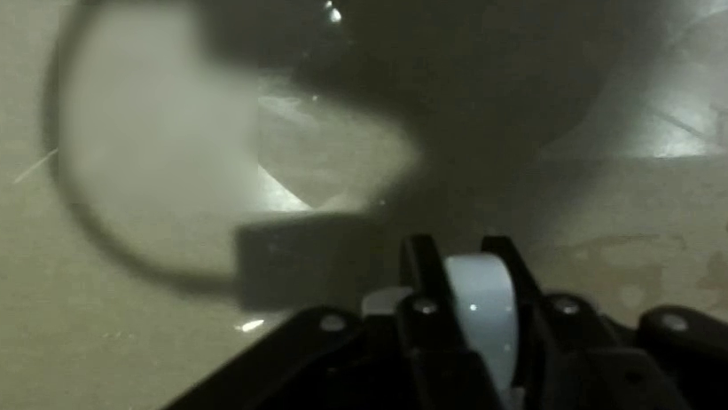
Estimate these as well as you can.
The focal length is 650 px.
Prompt: How far does the spot at column 473, row 17 sit from the spot at column 429, row 257 (metres)? Roughly is fine.
Response: approx. 0.07 m

Prompt: Given 0.38 m, is the spot at column 696, row 204 nearer the camera than that? Yes or no?
Response: yes

Prompt: What's the camera depth reading for the spot at column 702, row 29 (metres)? Roughly is fine.
Response: approx. 0.18 m

Prompt: Any idea how far the spot at column 696, row 204 is from the spot at column 133, row 233 (metres)? Roughly is fine.
Response: approx. 0.16 m

